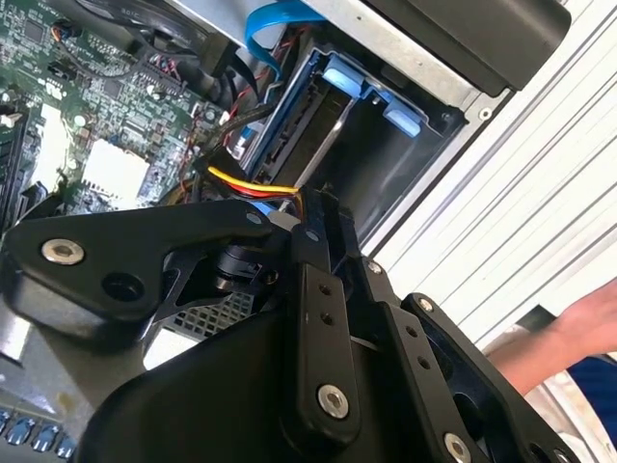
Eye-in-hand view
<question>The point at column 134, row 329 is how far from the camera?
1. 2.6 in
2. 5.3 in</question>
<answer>1</answer>
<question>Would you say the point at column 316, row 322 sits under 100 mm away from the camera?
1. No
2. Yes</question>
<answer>2</answer>
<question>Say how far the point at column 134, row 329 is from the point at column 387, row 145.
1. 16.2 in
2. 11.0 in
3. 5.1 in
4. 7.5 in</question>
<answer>4</answer>
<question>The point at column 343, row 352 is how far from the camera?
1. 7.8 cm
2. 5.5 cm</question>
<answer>1</answer>
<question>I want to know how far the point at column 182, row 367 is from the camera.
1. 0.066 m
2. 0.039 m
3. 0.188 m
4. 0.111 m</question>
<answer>1</answer>
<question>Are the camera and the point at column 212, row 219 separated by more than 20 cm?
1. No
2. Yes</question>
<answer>1</answer>
